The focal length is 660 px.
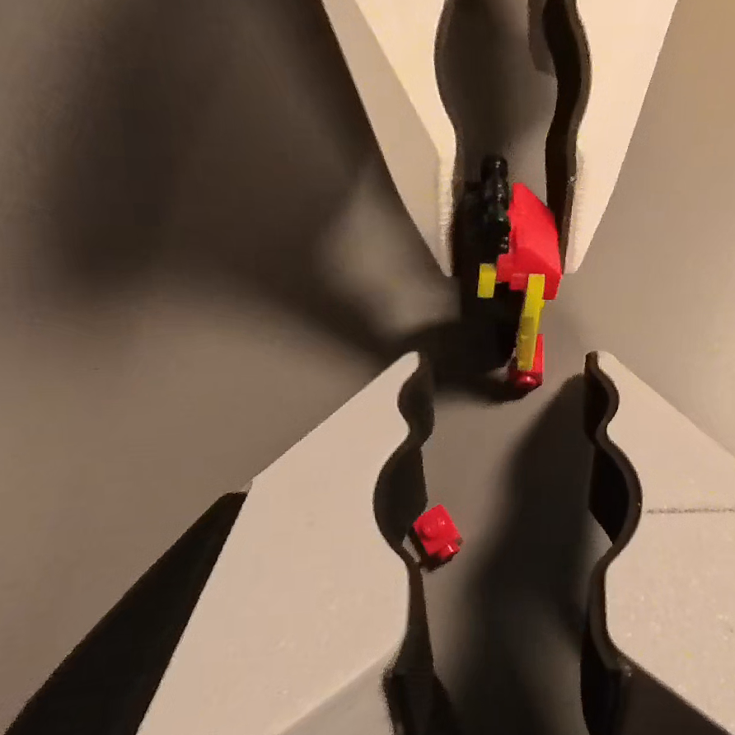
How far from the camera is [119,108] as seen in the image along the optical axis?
217 mm

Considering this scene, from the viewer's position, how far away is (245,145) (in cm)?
20.1

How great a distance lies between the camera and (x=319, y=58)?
208 mm

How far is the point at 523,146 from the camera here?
0.180 m

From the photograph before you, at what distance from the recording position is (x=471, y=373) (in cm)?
15.8

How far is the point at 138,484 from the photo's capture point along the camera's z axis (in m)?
0.169

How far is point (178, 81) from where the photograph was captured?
0.709 ft

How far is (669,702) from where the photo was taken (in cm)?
5.9

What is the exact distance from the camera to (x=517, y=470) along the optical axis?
146mm
